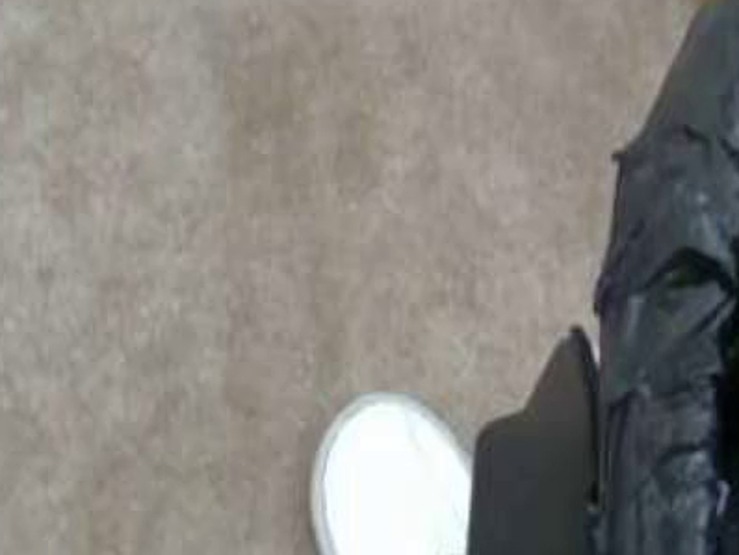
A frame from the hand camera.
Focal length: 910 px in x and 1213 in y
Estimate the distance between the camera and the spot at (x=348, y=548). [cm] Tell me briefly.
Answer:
Maybe 53.0 cm.
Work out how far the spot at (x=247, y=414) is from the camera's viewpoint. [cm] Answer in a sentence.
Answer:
It's about 59.6 cm away.
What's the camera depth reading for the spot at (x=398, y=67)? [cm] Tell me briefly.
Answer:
79.9 cm from the camera.
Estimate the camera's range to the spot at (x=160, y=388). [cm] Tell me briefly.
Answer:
Roughly 60.0 cm.
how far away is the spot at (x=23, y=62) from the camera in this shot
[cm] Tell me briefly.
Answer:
Approximately 74.5 cm.
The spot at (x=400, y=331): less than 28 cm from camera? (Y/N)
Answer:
N
